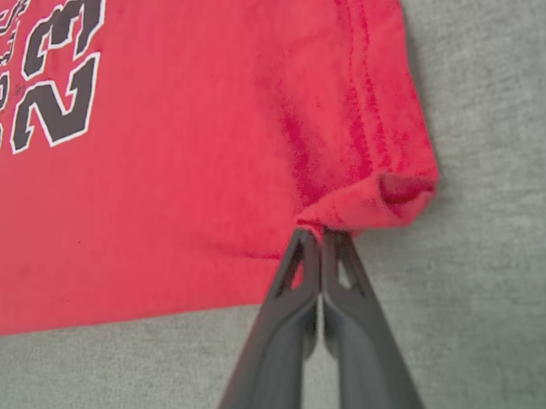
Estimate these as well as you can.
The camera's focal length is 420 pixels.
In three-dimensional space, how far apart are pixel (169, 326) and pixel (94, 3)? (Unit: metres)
0.180 m
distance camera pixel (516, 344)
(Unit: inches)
3.9 in
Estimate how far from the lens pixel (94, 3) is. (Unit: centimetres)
23.5 cm
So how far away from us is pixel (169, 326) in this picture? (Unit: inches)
6.8 in
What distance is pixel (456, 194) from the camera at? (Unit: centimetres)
11.1 cm
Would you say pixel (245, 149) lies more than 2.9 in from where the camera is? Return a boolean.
True
